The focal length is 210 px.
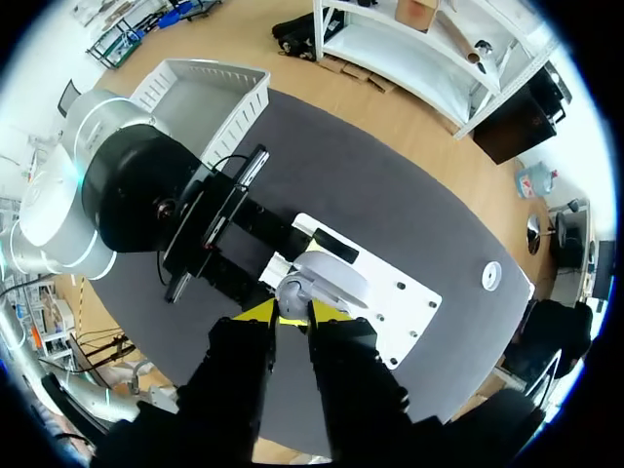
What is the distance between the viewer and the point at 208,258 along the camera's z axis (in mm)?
127

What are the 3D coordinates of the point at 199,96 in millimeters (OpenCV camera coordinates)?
(-226, -297, 356)

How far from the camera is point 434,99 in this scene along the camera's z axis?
91.7 centimetres

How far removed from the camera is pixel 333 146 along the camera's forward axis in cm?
32.4

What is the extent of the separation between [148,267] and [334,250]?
0.358m

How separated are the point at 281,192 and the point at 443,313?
0.367 meters

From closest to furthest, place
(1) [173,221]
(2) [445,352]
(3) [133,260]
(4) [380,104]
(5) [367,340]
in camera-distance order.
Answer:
(5) [367,340] < (1) [173,221] < (2) [445,352] < (3) [133,260] < (4) [380,104]

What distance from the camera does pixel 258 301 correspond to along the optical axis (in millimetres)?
128

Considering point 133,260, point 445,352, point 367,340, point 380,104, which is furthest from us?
point 380,104

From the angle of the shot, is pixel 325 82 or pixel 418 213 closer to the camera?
pixel 418 213

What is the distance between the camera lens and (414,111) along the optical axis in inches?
42.76

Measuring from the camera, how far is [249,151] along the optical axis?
0.333m

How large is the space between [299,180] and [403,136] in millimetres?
1112

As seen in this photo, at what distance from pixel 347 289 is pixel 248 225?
75 millimetres

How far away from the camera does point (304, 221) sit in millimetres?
310

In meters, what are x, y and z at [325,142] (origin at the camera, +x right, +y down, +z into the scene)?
(0.043, -0.143, 0.326)

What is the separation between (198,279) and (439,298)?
424 mm

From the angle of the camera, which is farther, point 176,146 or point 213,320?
point 213,320

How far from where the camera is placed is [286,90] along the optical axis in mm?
1153

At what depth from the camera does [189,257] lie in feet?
0.402

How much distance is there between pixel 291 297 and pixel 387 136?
49.86 inches

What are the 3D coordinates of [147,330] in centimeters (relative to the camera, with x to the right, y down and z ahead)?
(-33.3, 22.5, 31.8)

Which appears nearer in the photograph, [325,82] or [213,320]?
[213,320]
